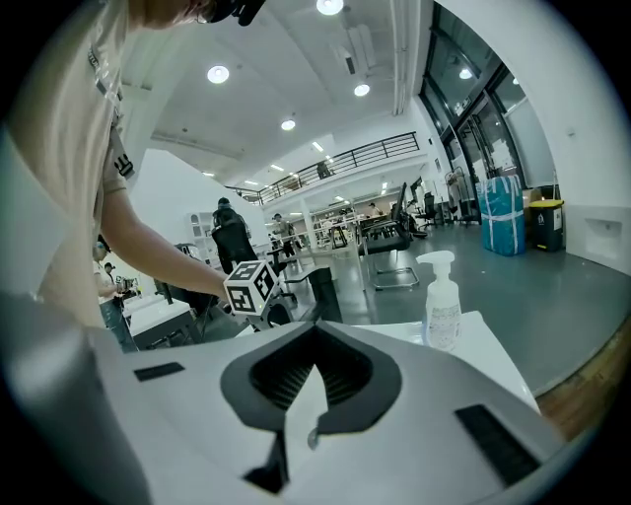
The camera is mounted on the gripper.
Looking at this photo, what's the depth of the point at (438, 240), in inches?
103.7
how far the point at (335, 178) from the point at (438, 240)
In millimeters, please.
4310
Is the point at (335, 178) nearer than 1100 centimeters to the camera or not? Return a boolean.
true
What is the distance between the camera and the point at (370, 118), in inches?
186.0
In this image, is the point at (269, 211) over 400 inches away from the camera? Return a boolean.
false
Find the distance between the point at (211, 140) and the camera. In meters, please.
4.607
